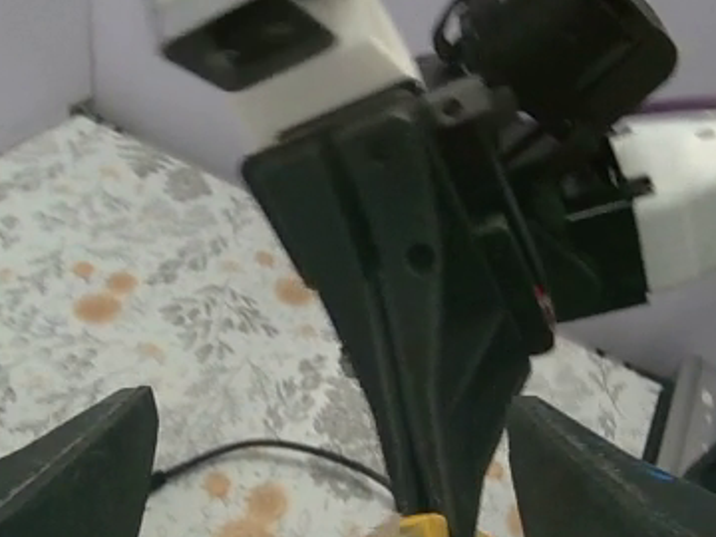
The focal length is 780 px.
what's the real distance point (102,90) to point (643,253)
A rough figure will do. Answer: approx 79 centimetres
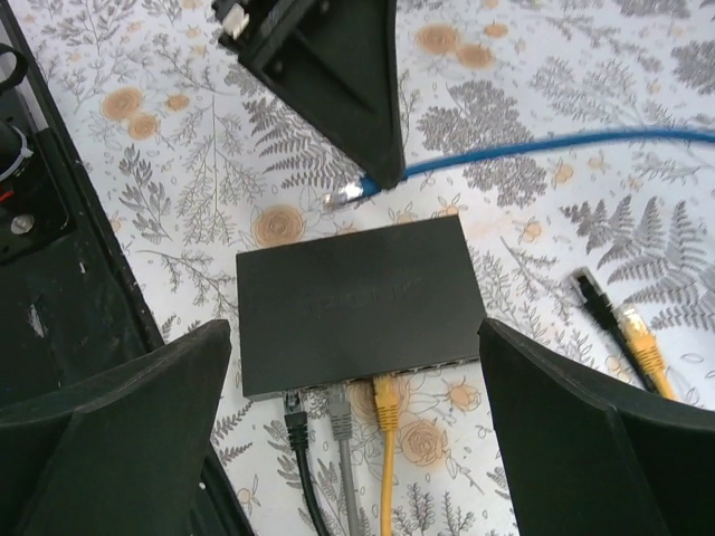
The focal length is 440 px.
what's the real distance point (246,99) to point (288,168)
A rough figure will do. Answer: approx 9 centimetres
